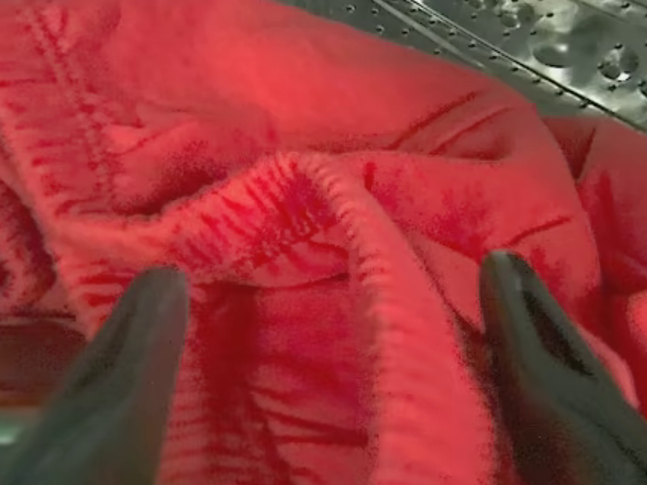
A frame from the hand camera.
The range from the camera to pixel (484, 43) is 10.7 inches.
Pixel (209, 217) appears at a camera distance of 4.0 inches.
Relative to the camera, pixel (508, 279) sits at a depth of 3.7 inches.
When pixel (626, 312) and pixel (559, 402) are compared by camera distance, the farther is pixel (626, 312).
